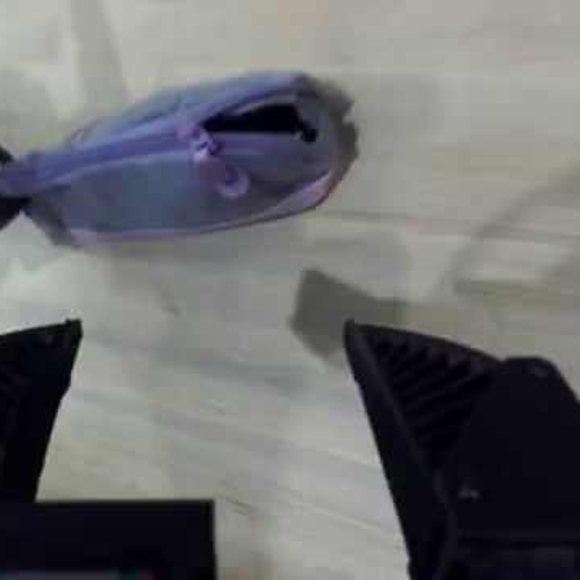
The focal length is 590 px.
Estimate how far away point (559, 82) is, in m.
0.298
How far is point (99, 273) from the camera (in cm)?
43.5
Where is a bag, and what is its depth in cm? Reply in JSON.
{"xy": [216, 158], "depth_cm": 29.0}
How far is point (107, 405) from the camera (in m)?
0.443
